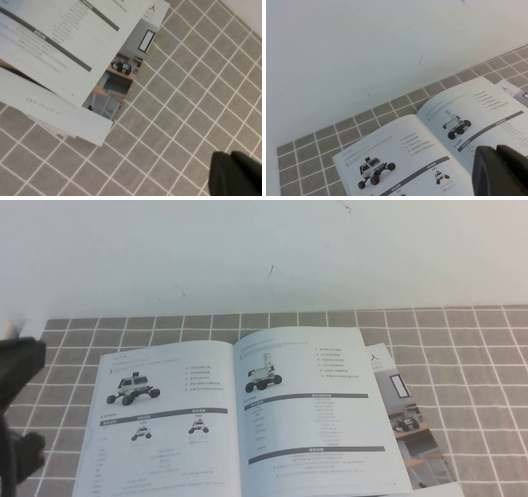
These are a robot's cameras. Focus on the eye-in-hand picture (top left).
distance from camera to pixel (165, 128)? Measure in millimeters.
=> approx. 449 mm
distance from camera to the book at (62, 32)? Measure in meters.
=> approx. 0.391 m
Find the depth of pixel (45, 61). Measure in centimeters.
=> approx. 38.1 cm
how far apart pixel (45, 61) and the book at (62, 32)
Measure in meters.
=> approx. 0.053 m
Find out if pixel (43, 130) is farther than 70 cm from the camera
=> no
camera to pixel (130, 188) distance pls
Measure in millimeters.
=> approx. 417 mm
